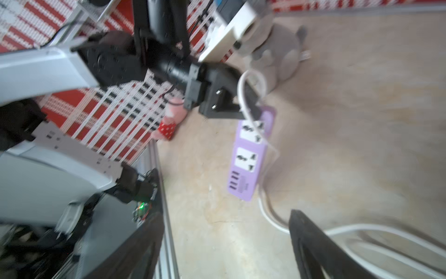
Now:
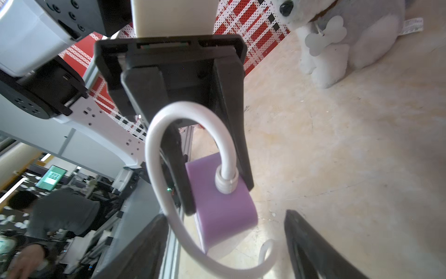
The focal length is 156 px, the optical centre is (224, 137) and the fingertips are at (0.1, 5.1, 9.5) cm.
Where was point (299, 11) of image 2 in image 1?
[245, 46]
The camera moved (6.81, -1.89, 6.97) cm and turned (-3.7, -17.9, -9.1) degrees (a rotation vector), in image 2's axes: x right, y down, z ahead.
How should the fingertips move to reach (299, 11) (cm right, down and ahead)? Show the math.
Match in image 1: (245, 46)
Lens distortion: small, but non-square pixels can throw off triangulation
Depth by eye: about 21.8 cm
Right of the camera: about 10.5 cm
Down from the camera: about -16.4 cm
From the fingertips = (right, down, depth) - fingertips = (10.5, -16.4, 21.8) - (0.1, 5.1, 9.5) = (10.4, -21.5, 12.3) cm
Would closing now pinch that exact spot? no
